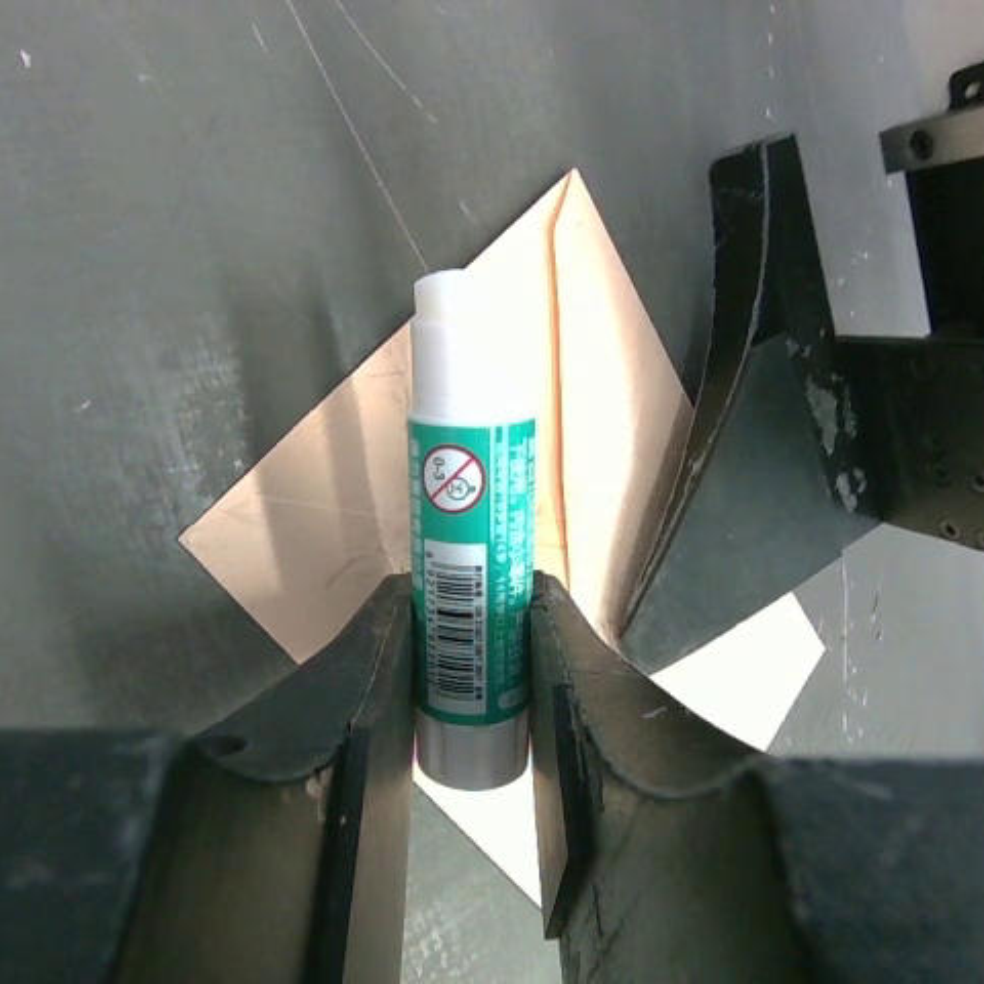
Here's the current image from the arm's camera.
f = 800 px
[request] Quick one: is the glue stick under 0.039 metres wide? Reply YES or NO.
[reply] YES
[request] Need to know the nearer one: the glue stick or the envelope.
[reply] The glue stick
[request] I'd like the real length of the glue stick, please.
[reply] 0.079 metres
